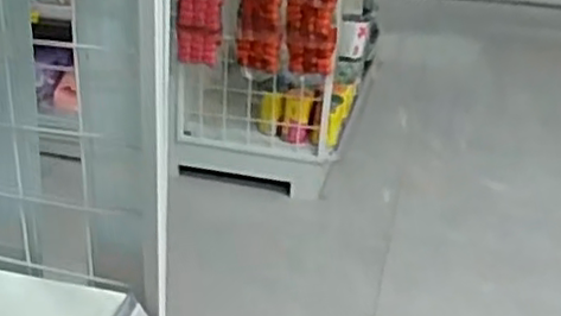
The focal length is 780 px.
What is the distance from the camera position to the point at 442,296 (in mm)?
1546

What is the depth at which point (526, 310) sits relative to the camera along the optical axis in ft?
5.07

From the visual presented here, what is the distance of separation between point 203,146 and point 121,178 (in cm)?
122.0

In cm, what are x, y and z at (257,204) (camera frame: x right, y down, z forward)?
(-5.3, 10.5, 177.7)

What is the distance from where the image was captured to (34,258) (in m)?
0.63

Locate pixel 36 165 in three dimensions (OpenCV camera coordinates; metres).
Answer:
(-0.197, 0.005, 0.615)

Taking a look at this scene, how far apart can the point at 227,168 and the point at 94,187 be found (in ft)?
3.98

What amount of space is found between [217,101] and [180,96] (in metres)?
0.09

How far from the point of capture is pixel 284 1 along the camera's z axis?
1.58m

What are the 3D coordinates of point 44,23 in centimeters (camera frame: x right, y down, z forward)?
(-16.9, -9.7, 55.2)

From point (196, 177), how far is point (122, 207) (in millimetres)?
1243

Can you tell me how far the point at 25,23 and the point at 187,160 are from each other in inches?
50.29

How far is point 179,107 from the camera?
5.846 ft

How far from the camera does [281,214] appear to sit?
175.6 centimetres

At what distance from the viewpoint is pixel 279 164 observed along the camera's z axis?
1778 millimetres

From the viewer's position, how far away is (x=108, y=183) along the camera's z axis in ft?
1.96

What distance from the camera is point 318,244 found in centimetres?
173.0
